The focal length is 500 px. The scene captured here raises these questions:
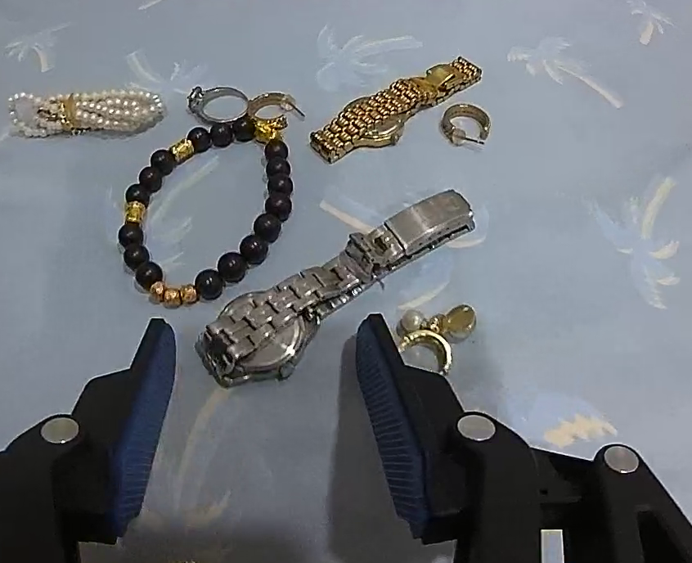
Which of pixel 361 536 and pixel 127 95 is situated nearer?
pixel 361 536

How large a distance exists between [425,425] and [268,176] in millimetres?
102

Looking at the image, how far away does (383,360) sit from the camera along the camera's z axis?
10.6 centimetres

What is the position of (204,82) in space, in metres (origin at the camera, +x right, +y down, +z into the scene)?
(-0.057, -0.081, 0.188)

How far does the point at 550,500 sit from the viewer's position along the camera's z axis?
73mm

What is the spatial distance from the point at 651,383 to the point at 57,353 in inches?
6.64

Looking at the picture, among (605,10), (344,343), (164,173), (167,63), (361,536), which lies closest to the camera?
(361,536)

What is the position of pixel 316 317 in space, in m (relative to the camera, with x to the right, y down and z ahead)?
(-0.008, 0.010, 0.133)

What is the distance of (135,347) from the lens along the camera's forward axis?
130mm

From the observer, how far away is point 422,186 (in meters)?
0.159

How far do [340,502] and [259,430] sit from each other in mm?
27

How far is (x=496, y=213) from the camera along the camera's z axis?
153mm

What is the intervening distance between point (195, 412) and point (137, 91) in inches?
5.09

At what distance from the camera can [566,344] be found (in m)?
0.130

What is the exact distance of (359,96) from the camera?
182 millimetres

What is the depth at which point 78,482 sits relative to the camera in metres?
0.065

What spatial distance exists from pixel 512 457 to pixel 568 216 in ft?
0.325

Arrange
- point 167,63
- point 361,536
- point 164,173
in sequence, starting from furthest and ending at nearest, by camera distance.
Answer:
point 167,63
point 164,173
point 361,536

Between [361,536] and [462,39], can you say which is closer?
[361,536]

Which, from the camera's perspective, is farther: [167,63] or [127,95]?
[167,63]

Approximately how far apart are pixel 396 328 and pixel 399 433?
46mm

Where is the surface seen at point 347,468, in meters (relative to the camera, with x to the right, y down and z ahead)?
(0.001, 0.045, 0.116)

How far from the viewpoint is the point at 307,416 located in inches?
4.82
